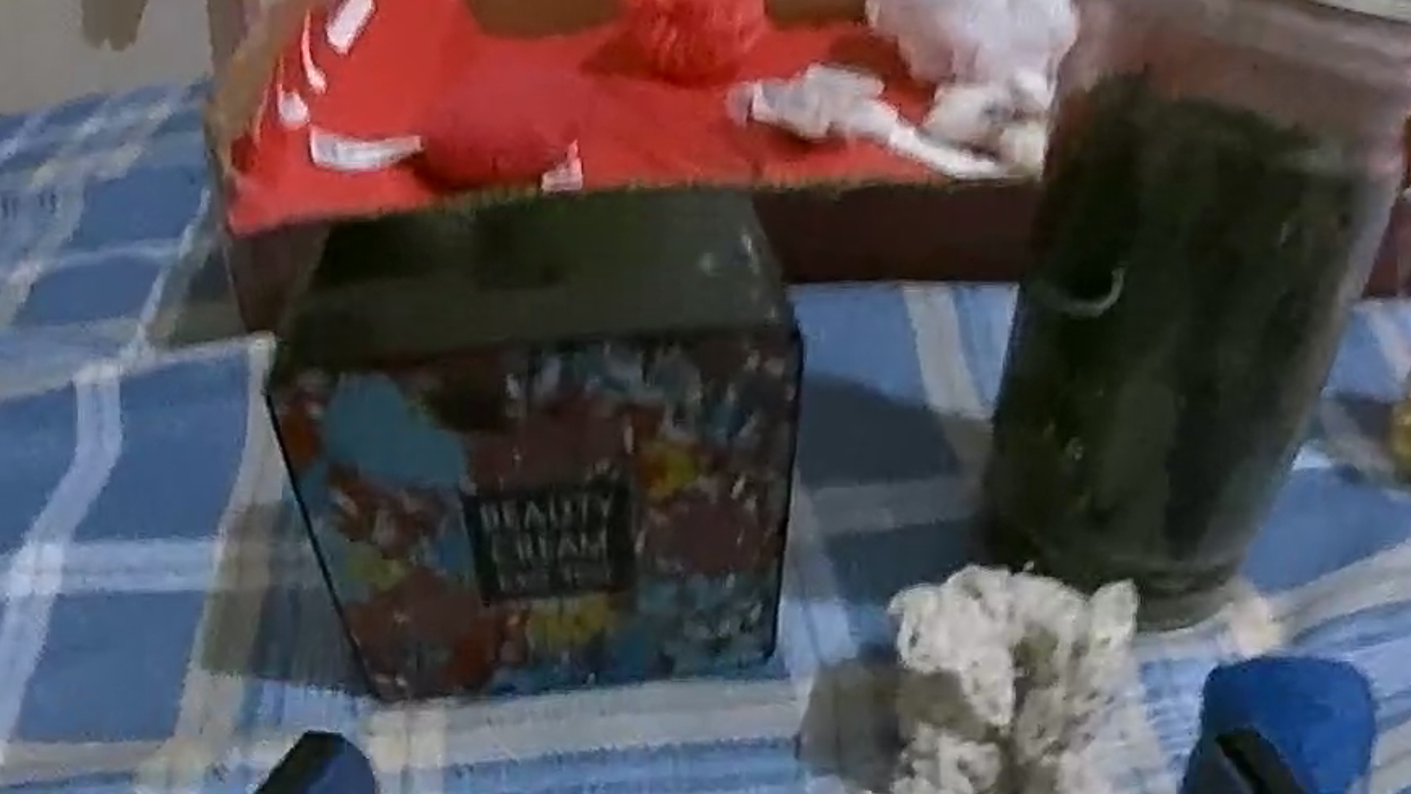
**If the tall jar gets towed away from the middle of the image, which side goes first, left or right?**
right

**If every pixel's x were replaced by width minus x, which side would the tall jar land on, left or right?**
left

